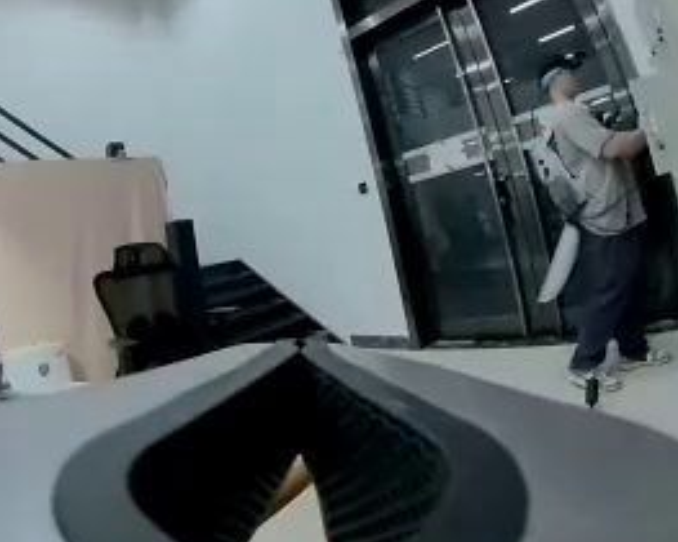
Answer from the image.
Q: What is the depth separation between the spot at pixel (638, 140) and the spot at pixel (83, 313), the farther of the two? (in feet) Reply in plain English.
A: The depth of the spot at pixel (83, 313) minus the depth of the spot at pixel (638, 140) comes out to 2.5 ft.
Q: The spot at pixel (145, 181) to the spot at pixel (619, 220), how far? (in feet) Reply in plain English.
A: The Euclidean distance from the spot at pixel (145, 181) to the spot at pixel (619, 220) measures 9.7 ft.
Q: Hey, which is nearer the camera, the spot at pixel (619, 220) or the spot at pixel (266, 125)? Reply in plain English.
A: Of the spot at pixel (619, 220) and the spot at pixel (266, 125), the camera is closer to the spot at pixel (619, 220).
